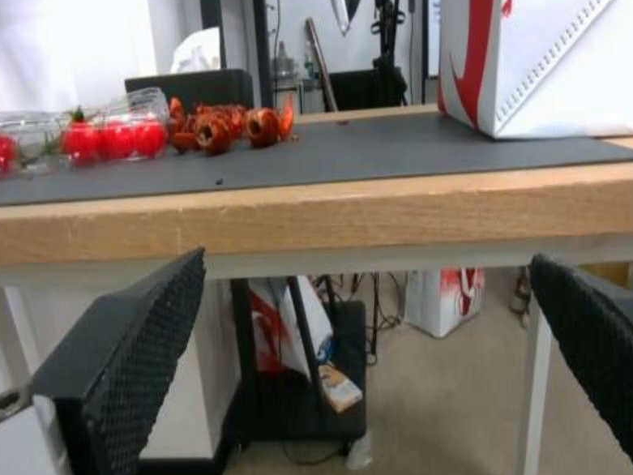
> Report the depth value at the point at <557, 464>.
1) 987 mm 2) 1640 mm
1) 987 mm
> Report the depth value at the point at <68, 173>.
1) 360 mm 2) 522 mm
1) 360 mm
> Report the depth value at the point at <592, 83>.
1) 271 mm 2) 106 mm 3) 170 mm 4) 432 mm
1) 271 mm
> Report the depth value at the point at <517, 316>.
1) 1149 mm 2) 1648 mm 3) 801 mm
2) 1648 mm
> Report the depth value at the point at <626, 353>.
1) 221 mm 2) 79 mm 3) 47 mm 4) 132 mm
2) 79 mm
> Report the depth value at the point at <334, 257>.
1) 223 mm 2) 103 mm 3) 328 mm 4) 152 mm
1) 223 mm
